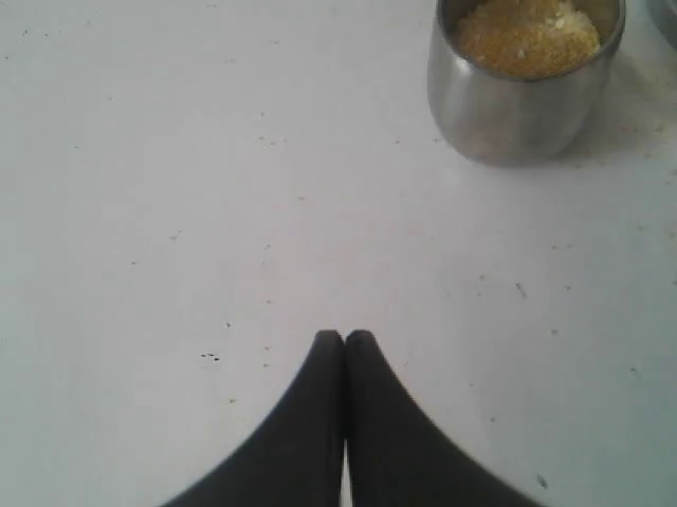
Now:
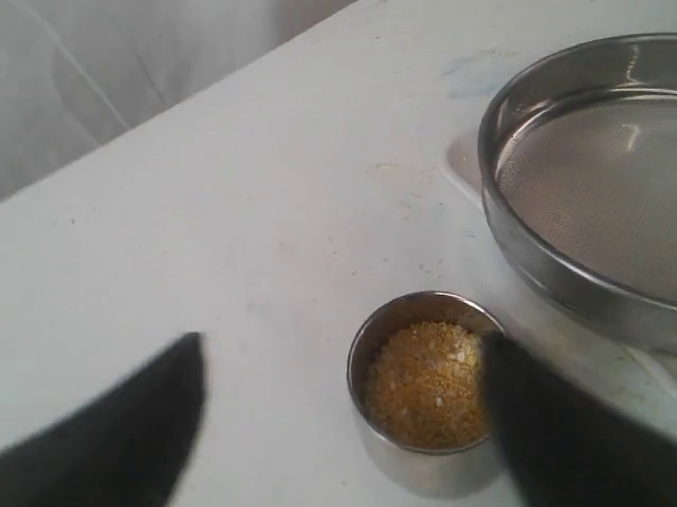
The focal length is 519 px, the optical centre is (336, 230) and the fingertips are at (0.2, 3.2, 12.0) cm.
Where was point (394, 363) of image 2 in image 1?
[485, 20]
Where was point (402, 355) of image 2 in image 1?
[497, 14]
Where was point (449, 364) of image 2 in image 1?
[543, 27]
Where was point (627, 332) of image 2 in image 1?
out of view
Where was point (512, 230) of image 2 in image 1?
out of view
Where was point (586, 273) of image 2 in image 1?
out of view
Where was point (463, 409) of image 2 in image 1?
[544, 63]
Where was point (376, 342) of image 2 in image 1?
[471, 1]
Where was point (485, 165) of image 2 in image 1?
out of view
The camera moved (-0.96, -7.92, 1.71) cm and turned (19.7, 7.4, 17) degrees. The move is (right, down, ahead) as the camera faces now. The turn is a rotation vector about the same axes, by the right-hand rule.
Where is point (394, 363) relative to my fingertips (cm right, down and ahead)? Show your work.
Same point in image 1: (485, 20)
Lens distortion: small
Without the rotation = (485, 20) rotated by (-19.7, -7.4, -17) degrees = (370, 188)
Parallax in y = 188 - 363 = -175 px
Pixels from centre = 188 - 230 = -42 px
Depth = (focal length * move down - pixels from centre * move ahead) / parallax = (519 * (-7.92) - (-42) * 1.71) / (-175) = (-4110.48 - (-71.82)) / (-175) = -4038.66 / (-175) = 23.1 cm
Right of the camera = (x - centre x) * depth / focal length = (394 - 336) * 23.1 / 519 = 2.6 cm
Down from the camera = (y - centre y) * depth / focal length = (363 - 230) * 23.1 / 519 = 5.9 cm
Offset = (right, down, depth) - fingertips = (2.6, 5.9, 23.1) - (0.2, 3.2, 12.0) = (2.4, 2.7, 11.1) cm
Between the fingers? no
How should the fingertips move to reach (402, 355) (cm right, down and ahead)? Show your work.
Same point in image 1: (497, 14)
Lens distortion: small
Without the rotation = (497, 14) rotated by (-19.7, -7.4, -17) degrees = (379, 181)
Parallax in y = 181 - 355 = -174 px
Pixels from centre = 181 - 230 = -49 px
Depth = (focal length * move down - pixels from centre * move ahead) / parallax = (519 * (-7.92) - (-49) * 1.71) / (-174) = (-4110.48 - (-83.79)) / (-174) = -4026.69 / (-174) = 23.1 cm
Right of the camera = (x - centre x) * depth / focal length = (402 - 336) * 23.1 / 519 = 2.9 cm
Down from the camera = (y - centre y) * depth / focal length = (355 - 230) * 23.1 / 519 = 5.6 cm
Offset = (right, down, depth) - fingertips = (2.9, 5.6, 23.1) - (0.2, 3.2, 12.0) = (2.7, 2.4, 11.1) cm
Between the fingers? no
